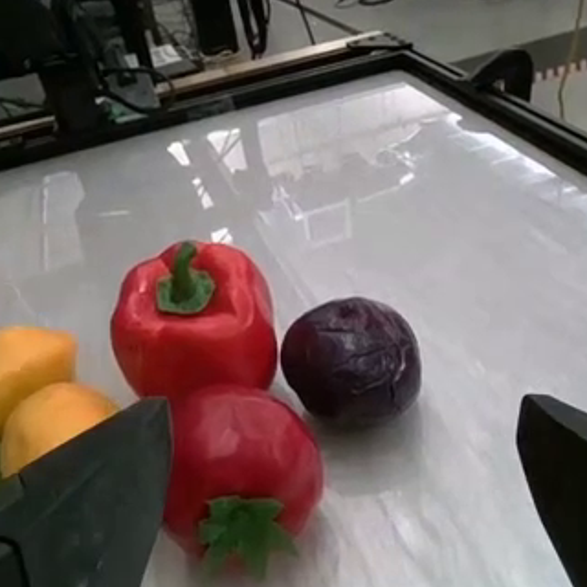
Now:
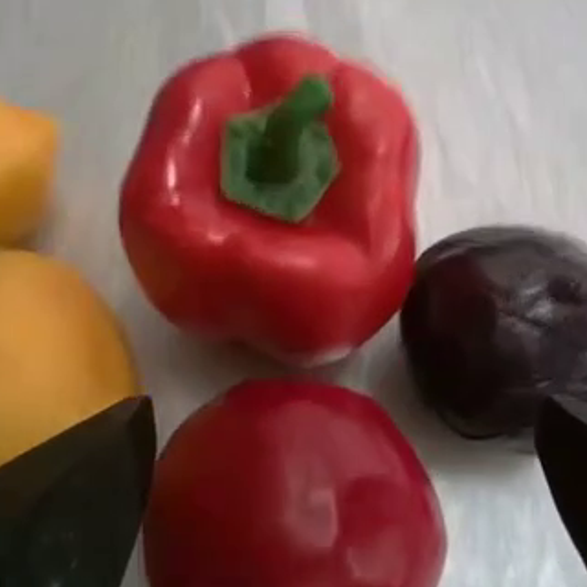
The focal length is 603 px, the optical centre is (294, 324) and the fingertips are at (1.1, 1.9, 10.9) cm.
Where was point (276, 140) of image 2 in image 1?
[176, 278]
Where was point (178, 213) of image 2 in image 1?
[139, 324]
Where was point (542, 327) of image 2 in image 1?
[339, 331]
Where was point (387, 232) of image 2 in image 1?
[246, 307]
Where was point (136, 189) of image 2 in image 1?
[117, 322]
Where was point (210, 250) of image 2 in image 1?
[156, 335]
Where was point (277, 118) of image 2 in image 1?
[176, 267]
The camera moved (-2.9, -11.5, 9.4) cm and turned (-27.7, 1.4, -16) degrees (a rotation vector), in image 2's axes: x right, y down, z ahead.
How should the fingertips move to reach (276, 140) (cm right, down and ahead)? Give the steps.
Match in image 1: (176, 278)
Lens distortion: small
Without the rotation = (176, 278) rotated by (27.7, -1.4, 16) degrees = (204, -94)
Parallax in y = -94 - 140 = -234 px
Pixels from centre = -94 - 324 = -418 px
Depth = (focal length * move down - pixels from centre * move ahead) / parallax = (603 * (-11.5) - (-418) * 9.4) / (-234) = (-6934.5 - (-3929.2)) / (-234) = -3005.3 / (-234) = 12.8 cm
Right of the camera = (x - centre x) * depth / focal length = (276 - 294) * 12.8 / 603 = -0.4 cm
Down from the camera = (y - centre y) * depth / focal length = (140 - 324) * 12.8 / 603 = -3.9 cm
Offset = (right, down, depth) - fingertips = (-0.4, -3.9, 12.8) - (1.1, 1.9, 10.9) = (-1.5, -5.8, 1.9) cm
Between the fingers? no
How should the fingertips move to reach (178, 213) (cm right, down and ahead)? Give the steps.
Match in image 1: (139, 324)
Lens distortion: small
Without the rotation = (139, 324) rotated by (27.7, -1.4, 16) degrees = (151, -45)
Parallax in y = -45 - 213 = -258 px
Pixels from centre = -45 - 324 = -369 px
Depth = (focal length * move down - pixels from centre * move ahead) / parallax = (603 * (-11.5) - (-369) * 9.4) / (-258) = (-6934.5 - (-3468.6)) / (-258) = -3465.9 / (-258) = 13.4 cm
Right of the camera = (x - centre x) * depth / focal length = (178 - 294) * 13.4 / 603 = -2.6 cm
Down from the camera = (y - centre y) * depth / focal length = (213 - 324) * 13.4 / 603 = -2.5 cm
Offset = (right, down, depth) - fingertips = (-2.6, -2.5, 13.4) - (1.1, 1.9, 10.9) = (-3.7, -4.4, 2.5) cm
Between the fingers? no
